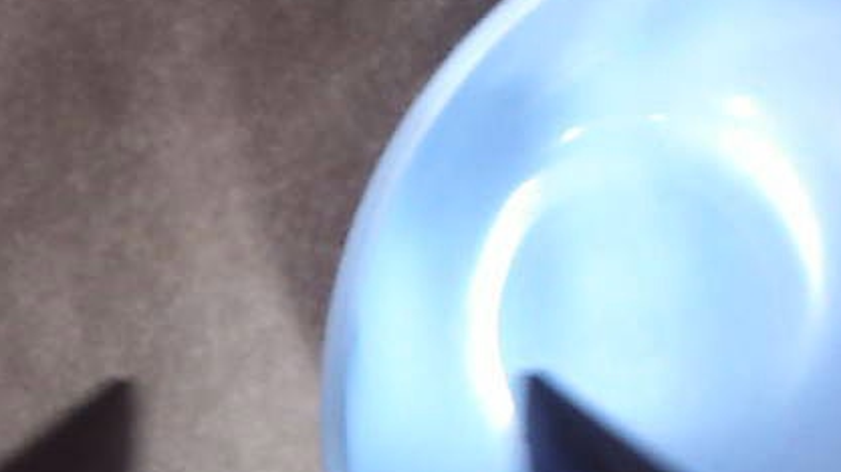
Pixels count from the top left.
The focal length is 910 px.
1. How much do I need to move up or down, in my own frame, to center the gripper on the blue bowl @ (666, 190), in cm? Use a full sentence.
In the gripper's frame, the blue bowl sits relative to its pointing line, up or down, at 1.2 cm up.
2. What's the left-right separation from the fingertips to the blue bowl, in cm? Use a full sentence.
The left/right gap between the gripper fingers and the blue bowl measures 5.9 cm right.
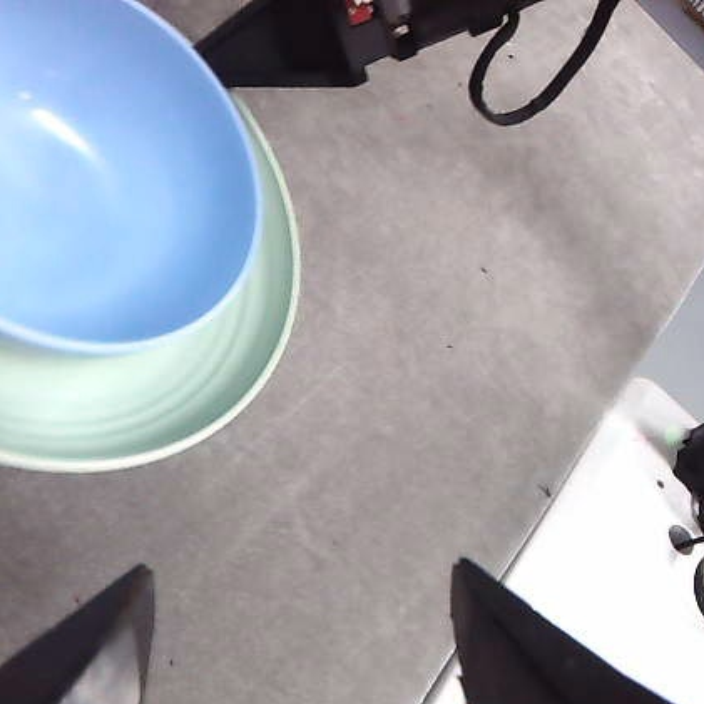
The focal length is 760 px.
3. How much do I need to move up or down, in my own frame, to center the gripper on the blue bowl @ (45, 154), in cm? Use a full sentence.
In the gripper's frame, the blue bowl sits relative to its pointing line, up or down, at 5.6 cm up.
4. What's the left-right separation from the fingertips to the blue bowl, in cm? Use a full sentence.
The left/right gap between the gripper fingers and the blue bowl measures 11.0 cm left.
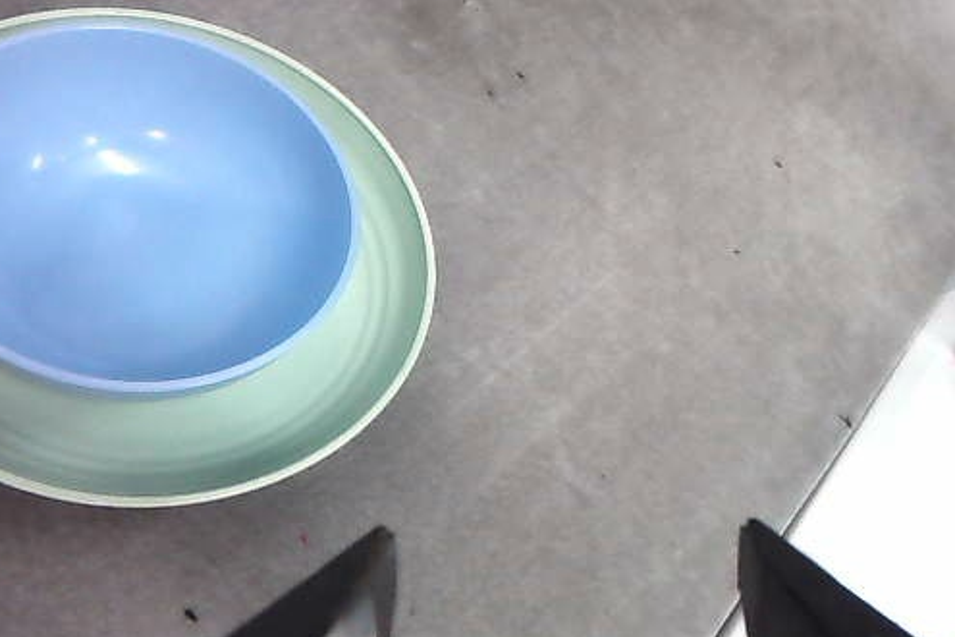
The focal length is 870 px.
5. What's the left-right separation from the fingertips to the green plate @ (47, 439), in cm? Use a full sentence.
The left/right gap between the gripper fingers and the green plate measures 16.1 cm left.
